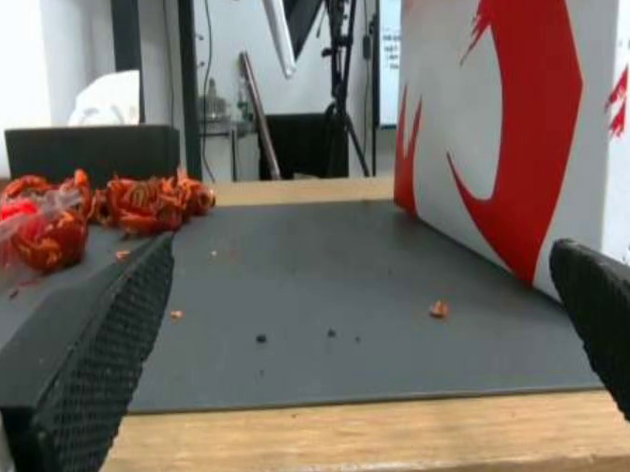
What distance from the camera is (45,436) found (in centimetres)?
6.9

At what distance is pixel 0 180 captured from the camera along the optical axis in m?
0.742

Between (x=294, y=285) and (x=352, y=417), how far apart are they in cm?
13.0

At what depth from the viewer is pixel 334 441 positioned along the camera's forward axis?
0.132 metres

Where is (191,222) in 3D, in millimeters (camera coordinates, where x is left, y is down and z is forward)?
(127, -11, 470)

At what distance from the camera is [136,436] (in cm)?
13.8

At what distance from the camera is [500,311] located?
0.714ft

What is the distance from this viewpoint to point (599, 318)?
0.323ft

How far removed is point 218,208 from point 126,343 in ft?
1.484

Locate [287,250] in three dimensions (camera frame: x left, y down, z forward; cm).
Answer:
(2.1, 0.8, 34.5)

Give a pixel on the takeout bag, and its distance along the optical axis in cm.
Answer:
[573,79], 21.3 cm

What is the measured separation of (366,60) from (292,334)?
2444mm

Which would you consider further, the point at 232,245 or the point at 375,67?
the point at 375,67

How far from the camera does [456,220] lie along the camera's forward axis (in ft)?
1.093

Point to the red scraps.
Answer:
(143, 205)

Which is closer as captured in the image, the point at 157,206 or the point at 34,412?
the point at 34,412

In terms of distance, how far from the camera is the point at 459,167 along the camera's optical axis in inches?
12.62

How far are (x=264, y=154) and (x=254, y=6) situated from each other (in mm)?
676

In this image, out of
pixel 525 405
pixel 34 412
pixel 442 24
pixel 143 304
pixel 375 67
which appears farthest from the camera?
pixel 375 67
